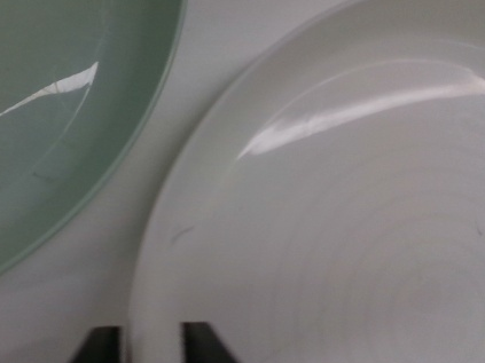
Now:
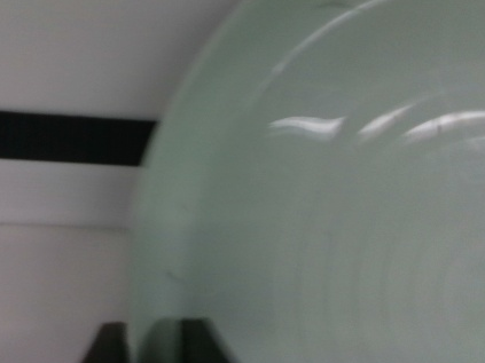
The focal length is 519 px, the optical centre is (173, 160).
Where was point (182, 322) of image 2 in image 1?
on the gripper
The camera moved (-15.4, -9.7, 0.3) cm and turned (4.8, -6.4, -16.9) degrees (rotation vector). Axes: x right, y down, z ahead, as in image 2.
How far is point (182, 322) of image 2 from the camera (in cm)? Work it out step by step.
Match in image 1: it moves with the camera, so can't triangulate
Estimated depth ≈ 10.4 cm
